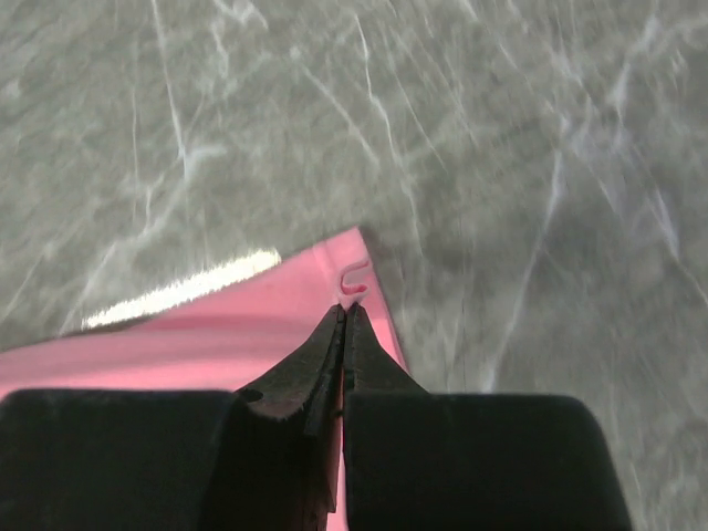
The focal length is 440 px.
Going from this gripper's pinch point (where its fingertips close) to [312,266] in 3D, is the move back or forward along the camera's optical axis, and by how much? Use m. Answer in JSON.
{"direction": "forward", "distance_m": 0.056}

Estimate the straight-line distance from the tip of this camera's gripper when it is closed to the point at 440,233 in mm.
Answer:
73

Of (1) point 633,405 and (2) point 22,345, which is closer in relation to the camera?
(1) point 633,405

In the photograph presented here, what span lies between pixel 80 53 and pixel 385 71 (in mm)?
148

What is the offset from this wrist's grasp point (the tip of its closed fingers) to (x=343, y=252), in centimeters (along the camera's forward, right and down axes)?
(5.4, -0.4, -2.4)

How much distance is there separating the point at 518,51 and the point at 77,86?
0.684ft

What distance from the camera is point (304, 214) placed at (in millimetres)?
205

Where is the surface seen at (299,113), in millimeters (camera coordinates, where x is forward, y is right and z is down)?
(201, -30, -70)

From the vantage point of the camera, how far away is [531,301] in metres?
0.200

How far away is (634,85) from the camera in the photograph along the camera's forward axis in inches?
7.45

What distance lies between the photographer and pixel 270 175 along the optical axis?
0.204 m

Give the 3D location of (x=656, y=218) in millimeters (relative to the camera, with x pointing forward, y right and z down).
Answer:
(193, 132, -20)

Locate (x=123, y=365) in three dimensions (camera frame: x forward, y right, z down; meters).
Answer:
(0.215, -0.120, 0.051)

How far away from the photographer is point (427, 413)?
33 mm

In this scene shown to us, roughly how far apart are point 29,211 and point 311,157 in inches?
5.74

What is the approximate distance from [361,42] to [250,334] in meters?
0.146

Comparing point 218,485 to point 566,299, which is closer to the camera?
point 218,485

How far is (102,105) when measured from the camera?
0.208 metres

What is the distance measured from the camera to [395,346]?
8.11 inches

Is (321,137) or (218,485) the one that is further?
(321,137)

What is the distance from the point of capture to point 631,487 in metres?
0.203

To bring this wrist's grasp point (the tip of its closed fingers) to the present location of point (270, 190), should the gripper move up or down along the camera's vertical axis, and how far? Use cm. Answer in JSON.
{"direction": "up", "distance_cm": 5.3}

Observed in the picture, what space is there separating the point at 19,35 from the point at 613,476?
28.5cm

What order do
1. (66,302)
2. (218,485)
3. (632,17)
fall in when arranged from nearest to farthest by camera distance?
(218,485)
(632,17)
(66,302)

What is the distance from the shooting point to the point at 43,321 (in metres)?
0.219

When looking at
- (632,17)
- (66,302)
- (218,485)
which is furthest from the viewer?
(66,302)

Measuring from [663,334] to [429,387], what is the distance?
10.9cm
